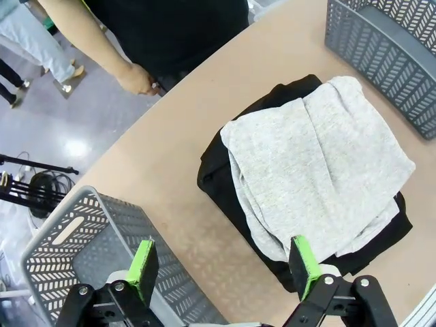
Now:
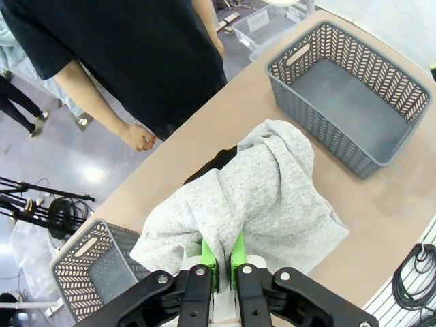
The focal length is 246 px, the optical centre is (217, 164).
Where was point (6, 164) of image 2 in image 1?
out of view
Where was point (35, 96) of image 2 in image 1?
[17, 65]
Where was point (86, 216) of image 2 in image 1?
[69, 191]
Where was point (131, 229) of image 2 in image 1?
[133, 203]
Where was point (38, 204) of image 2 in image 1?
[18, 179]
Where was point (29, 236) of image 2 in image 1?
[9, 215]
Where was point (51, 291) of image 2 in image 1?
hidden
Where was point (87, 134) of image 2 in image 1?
[71, 102]
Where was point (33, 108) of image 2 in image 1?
[14, 78]
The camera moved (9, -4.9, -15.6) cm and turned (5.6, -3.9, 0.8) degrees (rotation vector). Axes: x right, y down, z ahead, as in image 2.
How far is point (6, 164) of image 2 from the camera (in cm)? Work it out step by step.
In image 1: out of view, so can't triangulate
Estimated depth ~ 234.2 cm
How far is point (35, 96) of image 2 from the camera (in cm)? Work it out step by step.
In image 1: (17, 65)
Lens distortion: too large to triangulate
Estimated depth ~ 258.8 cm
